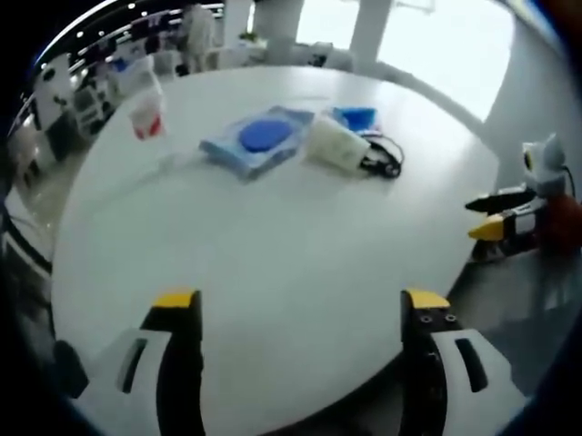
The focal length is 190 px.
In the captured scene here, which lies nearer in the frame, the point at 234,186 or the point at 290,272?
the point at 290,272

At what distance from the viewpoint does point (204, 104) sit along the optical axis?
0.40 m

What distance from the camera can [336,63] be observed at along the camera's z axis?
1699mm

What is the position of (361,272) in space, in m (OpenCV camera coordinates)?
(0.065, 0.061, 0.186)

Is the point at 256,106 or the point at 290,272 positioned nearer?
the point at 290,272

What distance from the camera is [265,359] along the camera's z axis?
123 mm

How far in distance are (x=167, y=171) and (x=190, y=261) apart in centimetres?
15.8

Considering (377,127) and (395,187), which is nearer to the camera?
(395,187)

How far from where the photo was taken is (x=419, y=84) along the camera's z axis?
1.63m

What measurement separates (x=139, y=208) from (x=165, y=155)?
11.4 centimetres

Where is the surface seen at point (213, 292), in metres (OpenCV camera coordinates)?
(-0.077, 0.071, 0.151)

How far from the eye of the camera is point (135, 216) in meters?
0.18

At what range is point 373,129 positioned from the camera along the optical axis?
0.41m

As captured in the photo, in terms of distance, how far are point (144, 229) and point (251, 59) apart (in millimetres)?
3159

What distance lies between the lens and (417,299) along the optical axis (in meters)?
0.09

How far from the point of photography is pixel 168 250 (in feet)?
0.55

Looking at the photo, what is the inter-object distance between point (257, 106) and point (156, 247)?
385 mm

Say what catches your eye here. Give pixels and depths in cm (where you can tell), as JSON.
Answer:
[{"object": "flat blue pouch", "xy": [258, 141], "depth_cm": 28.4}, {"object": "clear plastic cup", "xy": [145, 113]}, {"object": "round white table", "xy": [273, 245], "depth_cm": 19.2}, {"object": "white paper cup", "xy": [335, 145], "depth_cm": 25.6}, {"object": "blue packet", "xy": [356, 116], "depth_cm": 38.0}, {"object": "black cable", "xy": [385, 161]}]
